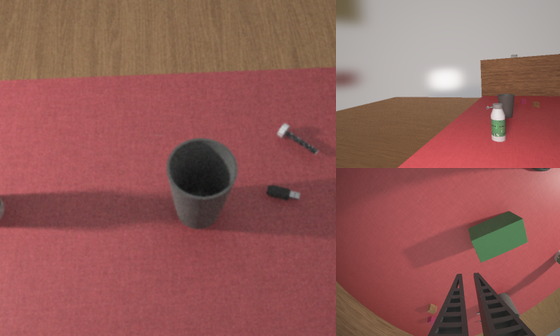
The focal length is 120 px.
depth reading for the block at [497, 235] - 22.2 cm
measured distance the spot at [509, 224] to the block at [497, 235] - 3.2 cm
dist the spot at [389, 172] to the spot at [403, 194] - 7.2 cm
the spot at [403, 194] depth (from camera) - 26.5 cm
